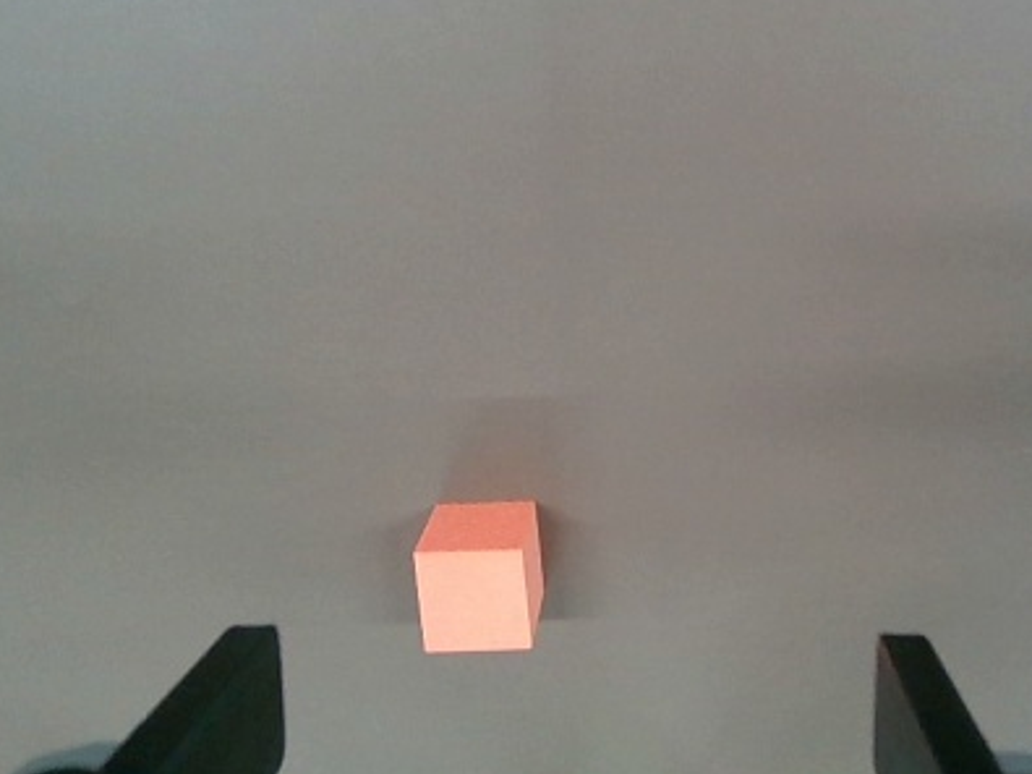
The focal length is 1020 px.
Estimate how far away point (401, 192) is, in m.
0.556
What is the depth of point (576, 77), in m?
0.539
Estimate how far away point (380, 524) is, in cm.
61.1
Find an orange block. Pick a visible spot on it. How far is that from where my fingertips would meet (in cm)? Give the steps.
Where the fingertips would meet: at (588, 652), depth ≈ 16.4 cm
Orange block: at (476, 553), depth ≈ 55.3 cm
Forward = object depth - fingertip depth = 55.3 - 16.4 = 38.9 cm
Right of the fingertips ≈ -8.7 cm
Down from the fingertips ≈ 8.7 cm
Total distance = √(forward² + right² + down²) = √(38.9² + (-8.7)² + 8.7²) = 40.8 cm
